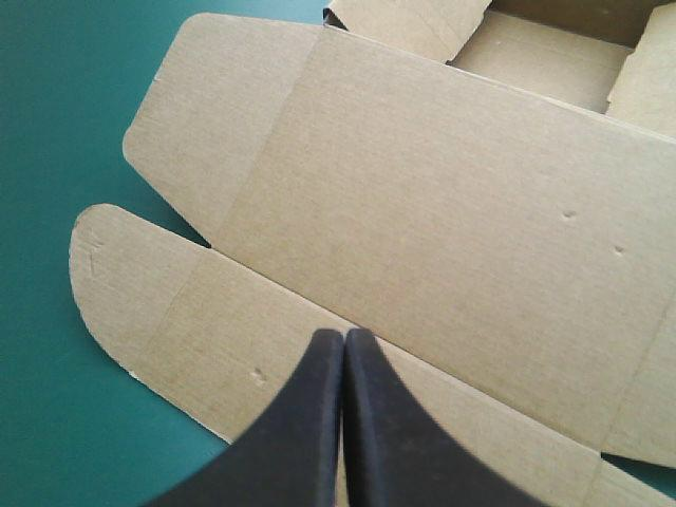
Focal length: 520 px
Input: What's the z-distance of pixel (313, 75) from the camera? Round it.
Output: It's about 14 in away.
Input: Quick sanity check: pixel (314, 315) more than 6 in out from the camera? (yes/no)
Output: Yes.
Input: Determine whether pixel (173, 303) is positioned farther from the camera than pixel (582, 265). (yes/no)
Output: Yes.
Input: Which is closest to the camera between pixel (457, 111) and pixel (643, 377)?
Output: That would be pixel (643, 377).
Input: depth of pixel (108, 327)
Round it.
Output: It's roughly 15 in from the lens.
